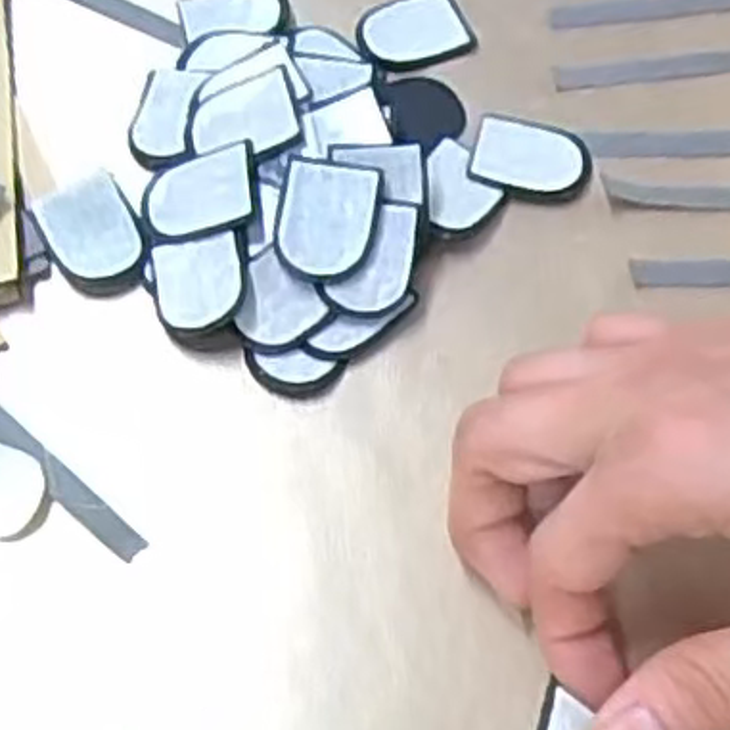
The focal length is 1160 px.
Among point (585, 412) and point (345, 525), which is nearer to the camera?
point (585, 412)

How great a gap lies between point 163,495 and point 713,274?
0.530 ft

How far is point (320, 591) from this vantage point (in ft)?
0.910

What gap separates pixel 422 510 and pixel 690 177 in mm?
131

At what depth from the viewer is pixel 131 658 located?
26.7cm

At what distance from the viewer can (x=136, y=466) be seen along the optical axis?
0.955 ft

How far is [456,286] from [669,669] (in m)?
0.128

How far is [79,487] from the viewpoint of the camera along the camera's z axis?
28.5 cm

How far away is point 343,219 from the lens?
12.27 inches

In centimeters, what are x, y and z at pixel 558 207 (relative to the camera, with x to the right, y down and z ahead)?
(5.5, -4.4, 33.6)

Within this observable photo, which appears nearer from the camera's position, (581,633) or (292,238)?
(581,633)

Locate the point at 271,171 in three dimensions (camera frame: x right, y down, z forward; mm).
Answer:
(-26, -54, 324)

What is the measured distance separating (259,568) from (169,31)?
0.180 metres

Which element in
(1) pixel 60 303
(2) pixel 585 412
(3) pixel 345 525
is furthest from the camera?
(1) pixel 60 303

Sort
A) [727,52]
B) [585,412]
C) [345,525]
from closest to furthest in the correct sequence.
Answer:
1. [585,412]
2. [345,525]
3. [727,52]

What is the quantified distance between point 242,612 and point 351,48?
7.02 inches

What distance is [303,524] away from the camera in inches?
11.25

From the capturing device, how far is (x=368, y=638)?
0.893ft

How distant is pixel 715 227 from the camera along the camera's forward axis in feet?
1.099

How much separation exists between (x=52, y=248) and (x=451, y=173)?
0.375ft

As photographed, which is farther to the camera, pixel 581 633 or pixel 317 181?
pixel 317 181

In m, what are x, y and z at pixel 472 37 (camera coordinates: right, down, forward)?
(0.033, -0.101, 0.366)

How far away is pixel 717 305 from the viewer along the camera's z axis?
1.065ft
